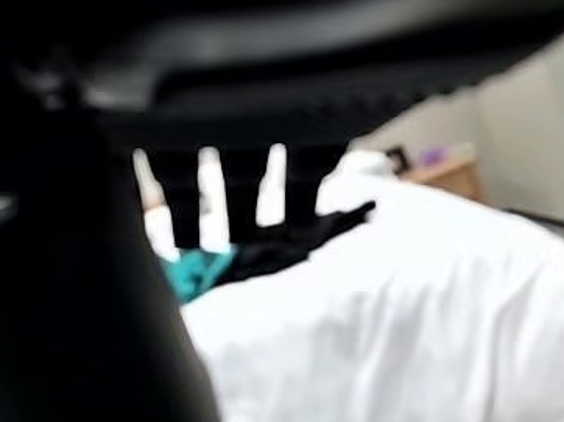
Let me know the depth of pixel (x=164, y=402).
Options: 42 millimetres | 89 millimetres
89 millimetres

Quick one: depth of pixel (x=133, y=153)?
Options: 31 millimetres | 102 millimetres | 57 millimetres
102 millimetres

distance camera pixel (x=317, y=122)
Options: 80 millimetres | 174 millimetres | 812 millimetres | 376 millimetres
80 millimetres

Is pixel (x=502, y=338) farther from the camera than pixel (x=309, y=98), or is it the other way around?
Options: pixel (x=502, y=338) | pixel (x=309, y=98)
pixel (x=502, y=338)

